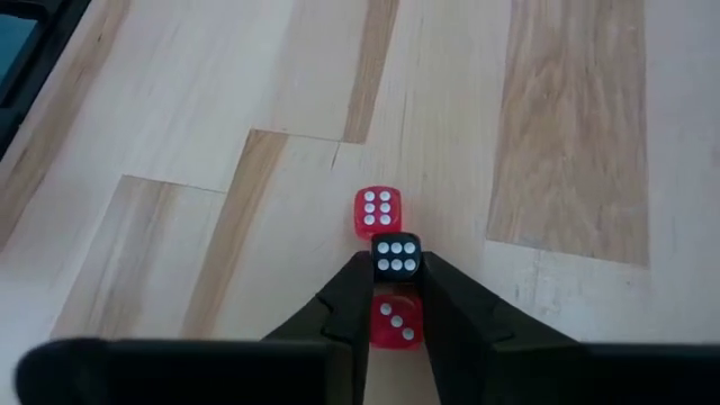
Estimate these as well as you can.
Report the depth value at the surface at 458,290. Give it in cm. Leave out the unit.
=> 7.9
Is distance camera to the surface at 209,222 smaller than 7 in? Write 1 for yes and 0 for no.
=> 1
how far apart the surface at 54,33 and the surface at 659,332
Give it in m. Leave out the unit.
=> 0.255
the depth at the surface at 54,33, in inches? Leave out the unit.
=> 6.5
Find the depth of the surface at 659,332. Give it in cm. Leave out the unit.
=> 9.9
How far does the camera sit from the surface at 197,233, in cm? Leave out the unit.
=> 12.5
